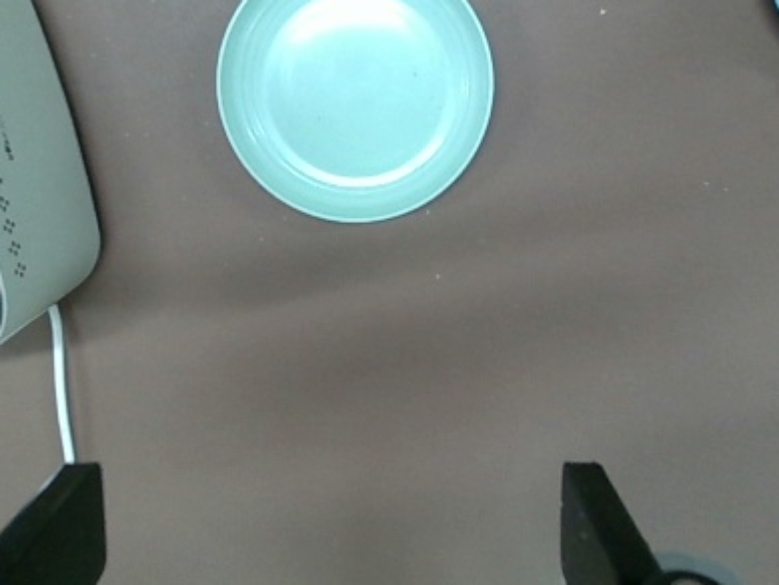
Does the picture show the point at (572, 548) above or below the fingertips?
below

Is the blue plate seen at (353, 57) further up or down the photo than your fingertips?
up

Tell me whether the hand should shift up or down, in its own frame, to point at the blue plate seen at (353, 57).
up

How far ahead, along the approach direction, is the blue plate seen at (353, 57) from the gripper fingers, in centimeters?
42

